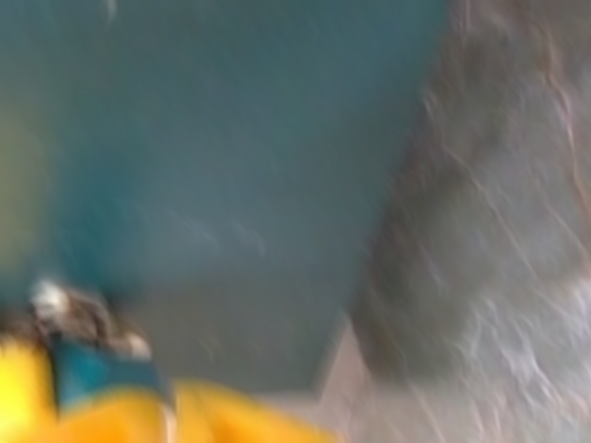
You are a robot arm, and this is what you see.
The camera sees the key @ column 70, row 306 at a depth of 0.117 metres.
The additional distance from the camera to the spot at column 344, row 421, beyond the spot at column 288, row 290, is 0.095 metres.
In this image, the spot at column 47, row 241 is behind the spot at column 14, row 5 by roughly 0.039 metres.
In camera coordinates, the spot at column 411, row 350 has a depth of 0.193 metres.
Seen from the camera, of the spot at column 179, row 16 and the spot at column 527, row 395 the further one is the spot at column 527, row 395.
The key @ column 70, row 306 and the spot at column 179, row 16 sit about 0.062 metres from each other.
